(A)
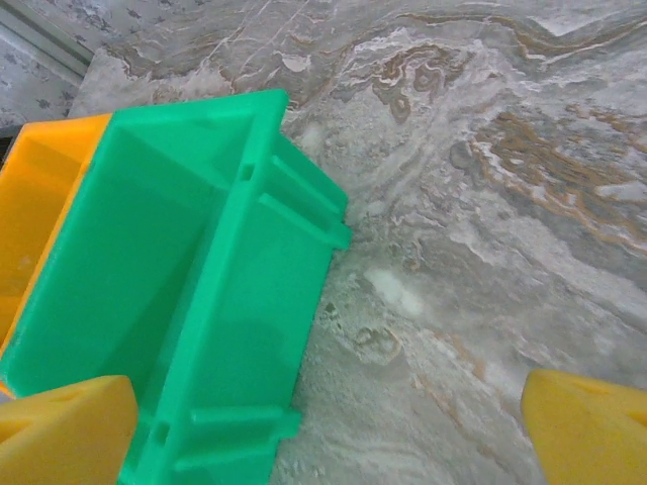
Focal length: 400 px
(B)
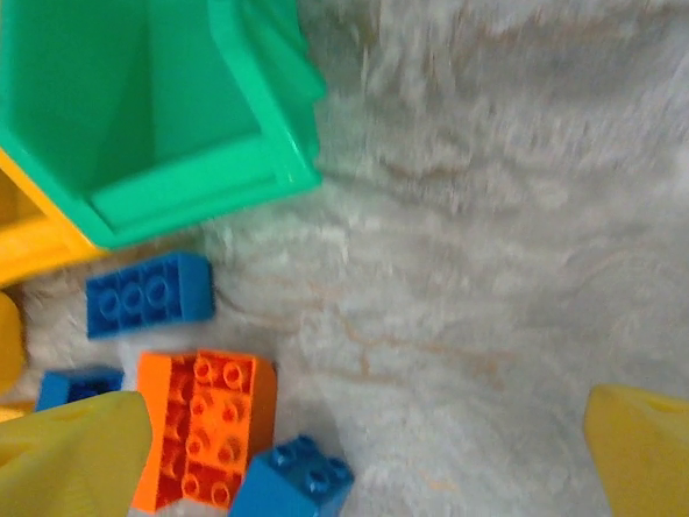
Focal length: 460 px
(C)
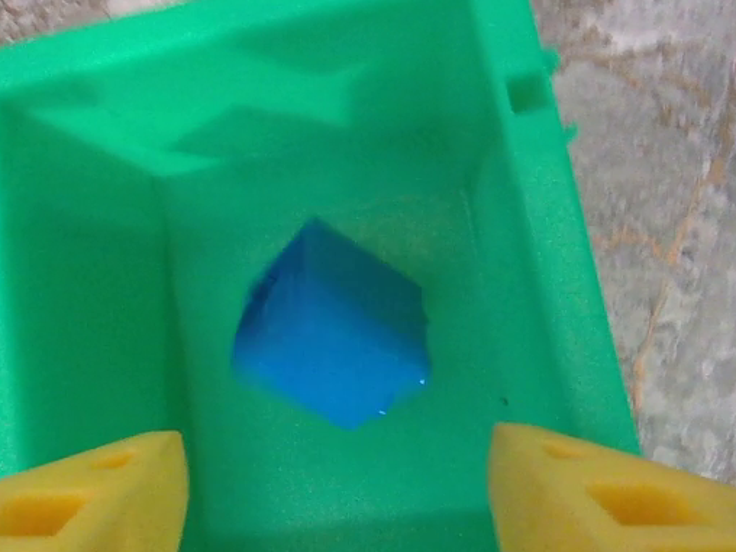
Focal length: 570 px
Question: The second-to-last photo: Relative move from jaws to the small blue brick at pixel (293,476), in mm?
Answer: 26 mm left / 80 mm down / 45 mm forward

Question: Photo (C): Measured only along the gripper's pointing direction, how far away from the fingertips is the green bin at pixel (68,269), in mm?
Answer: 47 mm

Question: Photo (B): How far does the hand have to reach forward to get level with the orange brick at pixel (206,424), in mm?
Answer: 73 mm

